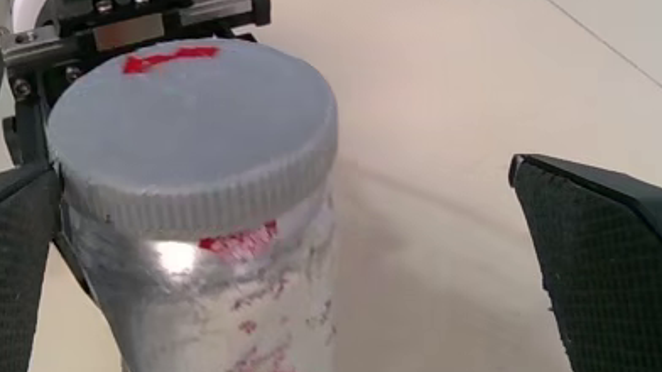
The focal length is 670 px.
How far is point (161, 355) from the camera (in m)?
0.107
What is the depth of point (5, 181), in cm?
8.4
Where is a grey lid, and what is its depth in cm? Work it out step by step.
Pixel: (206, 136)
Edge pixels: (53, 154), (337, 122)
Size in the image = √((337 - 53)² + (154 - 122)²) = 286 px
Real size ≈ 4.4 cm
Distance from the camera = focal length × real size / size in the image = 670 × 4.4 / 286 = 10.3 cm
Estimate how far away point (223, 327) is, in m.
0.103
